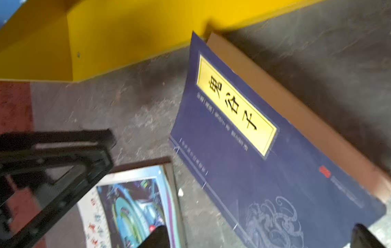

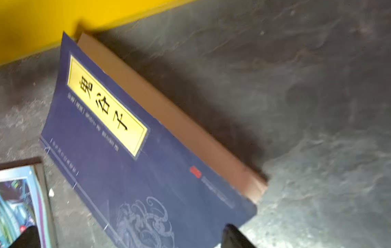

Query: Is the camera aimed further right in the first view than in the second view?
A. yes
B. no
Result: B
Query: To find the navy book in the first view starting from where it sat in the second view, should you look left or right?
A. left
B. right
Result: B
